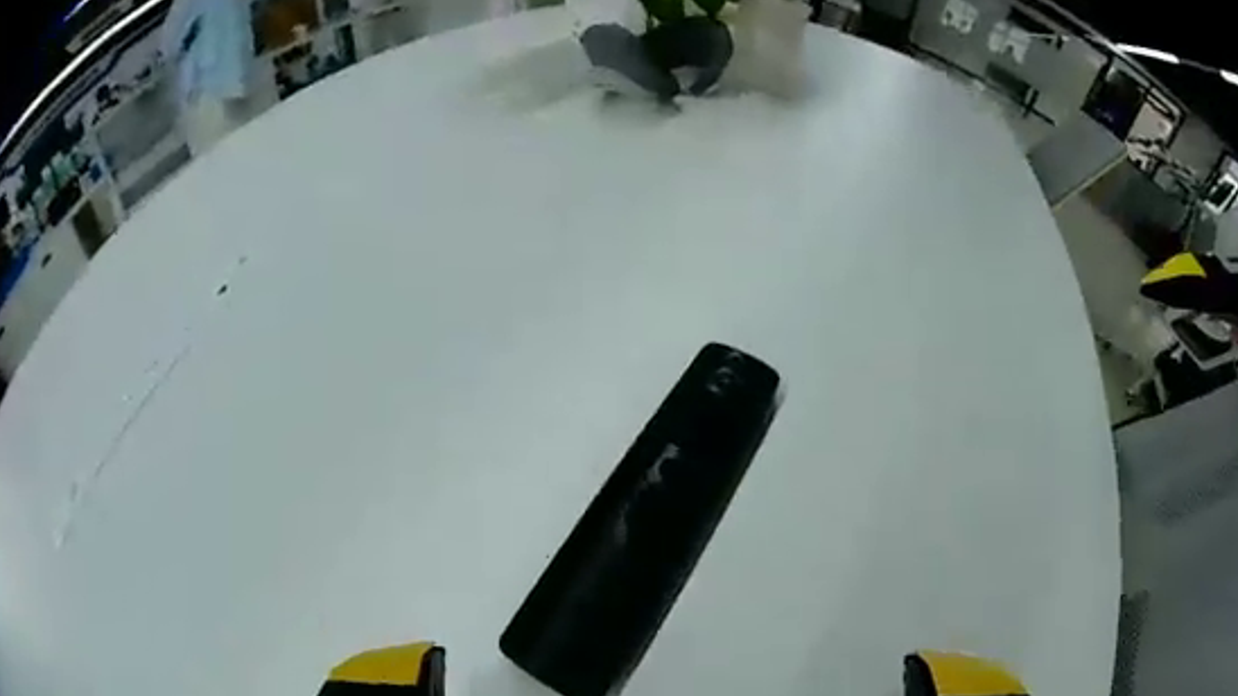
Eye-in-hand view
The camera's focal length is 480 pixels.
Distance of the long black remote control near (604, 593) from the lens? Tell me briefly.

The depth is 14.8 cm.

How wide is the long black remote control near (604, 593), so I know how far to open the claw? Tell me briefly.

Looks like 4.2 cm.

